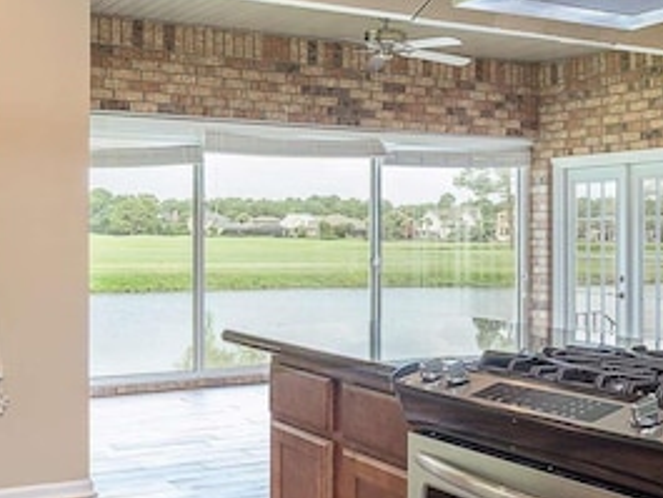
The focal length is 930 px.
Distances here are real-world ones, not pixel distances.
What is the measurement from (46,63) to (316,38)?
11.8 ft

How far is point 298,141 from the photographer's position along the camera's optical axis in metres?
7.70

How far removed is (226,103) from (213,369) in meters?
2.20

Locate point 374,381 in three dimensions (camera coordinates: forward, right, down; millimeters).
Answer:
(2248, 101, 320)

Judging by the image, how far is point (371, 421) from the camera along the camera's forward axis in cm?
227

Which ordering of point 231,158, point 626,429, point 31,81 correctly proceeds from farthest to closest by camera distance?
point 231,158 > point 31,81 > point 626,429

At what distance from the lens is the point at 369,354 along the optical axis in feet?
7.73

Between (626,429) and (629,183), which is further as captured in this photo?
(629,183)

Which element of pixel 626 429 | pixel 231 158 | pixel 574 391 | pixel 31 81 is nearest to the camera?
pixel 626 429

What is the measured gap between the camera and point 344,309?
8.28 meters

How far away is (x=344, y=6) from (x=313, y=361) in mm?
3086

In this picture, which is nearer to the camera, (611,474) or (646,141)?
(611,474)

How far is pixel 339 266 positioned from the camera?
8.21 meters

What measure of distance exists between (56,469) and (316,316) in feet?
13.1

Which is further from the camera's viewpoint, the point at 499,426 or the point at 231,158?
the point at 231,158

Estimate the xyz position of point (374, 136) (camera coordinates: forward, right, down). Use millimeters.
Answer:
(7965, 358, -962)

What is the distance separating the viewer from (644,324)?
25.9ft

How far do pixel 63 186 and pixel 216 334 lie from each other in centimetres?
358

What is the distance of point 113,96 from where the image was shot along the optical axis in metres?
6.73

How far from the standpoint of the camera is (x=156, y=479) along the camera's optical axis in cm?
468

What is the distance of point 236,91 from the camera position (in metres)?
7.24

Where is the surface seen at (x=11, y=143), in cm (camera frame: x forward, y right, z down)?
(414, -144, -47)

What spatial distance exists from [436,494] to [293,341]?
779mm
